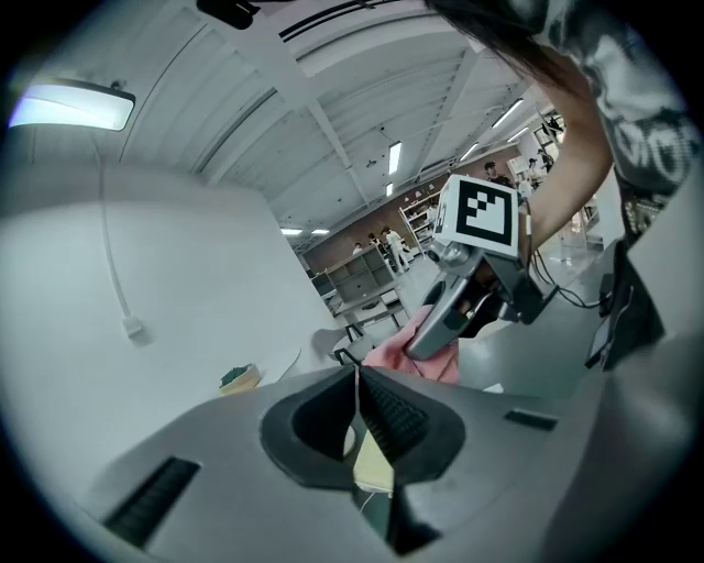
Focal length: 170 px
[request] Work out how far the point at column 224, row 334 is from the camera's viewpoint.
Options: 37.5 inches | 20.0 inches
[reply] 37.5 inches
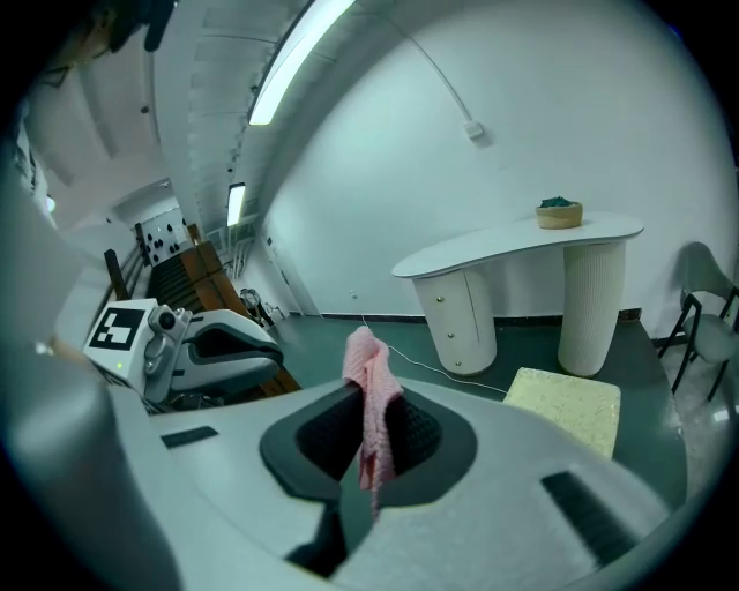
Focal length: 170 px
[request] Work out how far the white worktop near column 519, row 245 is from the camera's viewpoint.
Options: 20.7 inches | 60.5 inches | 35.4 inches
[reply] 20.7 inches
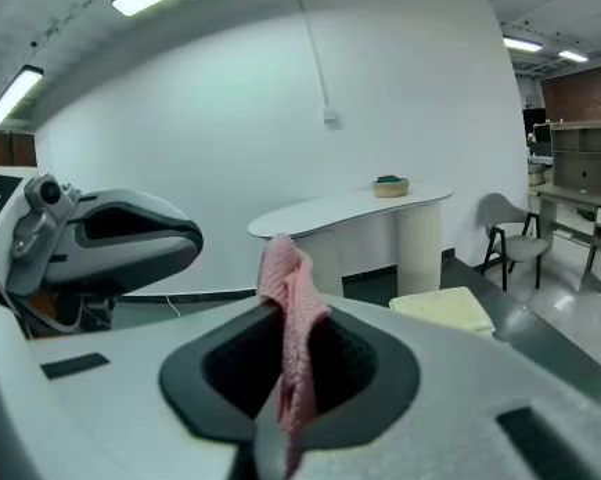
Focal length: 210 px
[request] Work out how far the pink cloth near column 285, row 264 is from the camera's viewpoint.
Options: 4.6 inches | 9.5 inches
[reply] 4.6 inches
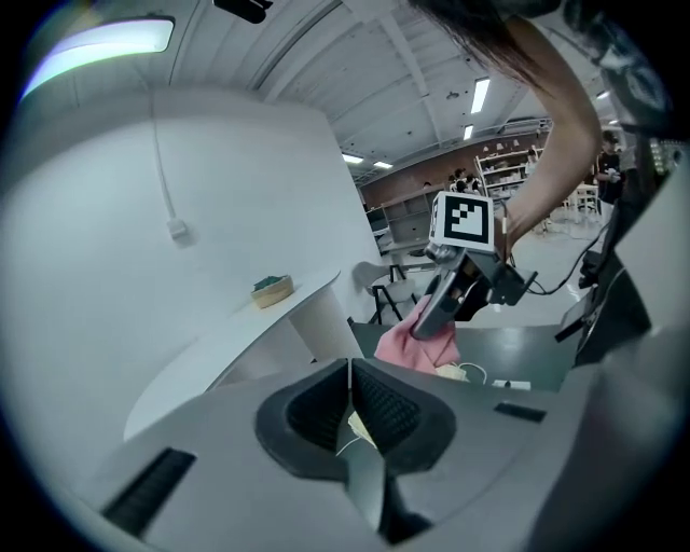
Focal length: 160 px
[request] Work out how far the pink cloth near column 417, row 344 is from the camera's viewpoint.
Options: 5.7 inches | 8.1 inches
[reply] 8.1 inches
